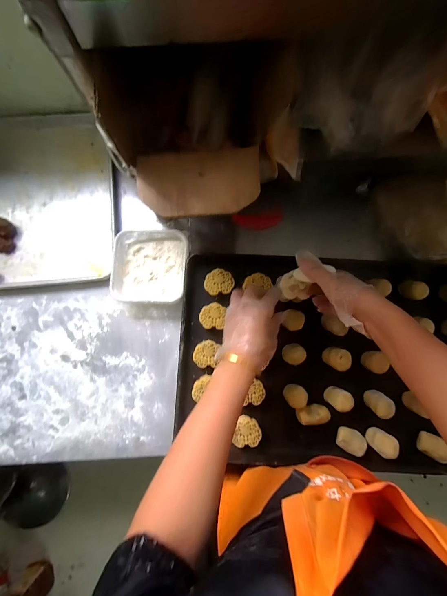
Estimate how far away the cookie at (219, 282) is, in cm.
55.6
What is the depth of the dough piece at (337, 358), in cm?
54.2
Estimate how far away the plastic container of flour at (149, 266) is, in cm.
60.7
